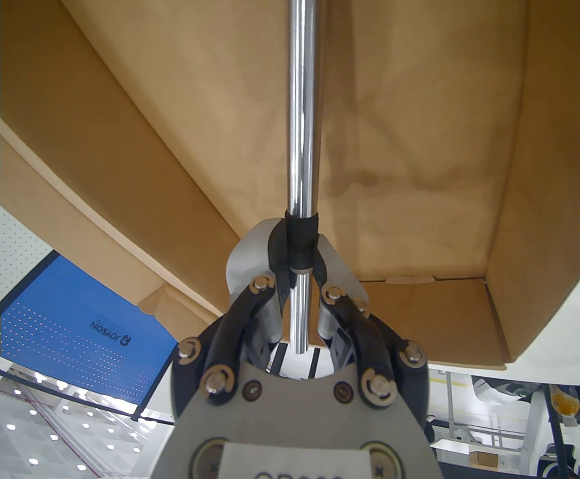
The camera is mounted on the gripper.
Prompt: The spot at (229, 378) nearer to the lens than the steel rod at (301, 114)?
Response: yep

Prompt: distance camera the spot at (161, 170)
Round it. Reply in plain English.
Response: Close to 6 inches.

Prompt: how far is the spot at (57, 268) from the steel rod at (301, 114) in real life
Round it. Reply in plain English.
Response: Roughly 71 inches.

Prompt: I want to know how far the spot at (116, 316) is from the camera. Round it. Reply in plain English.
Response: Close to 60 inches.

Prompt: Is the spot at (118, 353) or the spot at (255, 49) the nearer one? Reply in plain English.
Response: The spot at (255, 49) is nearer.

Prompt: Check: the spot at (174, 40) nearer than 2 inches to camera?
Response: nope

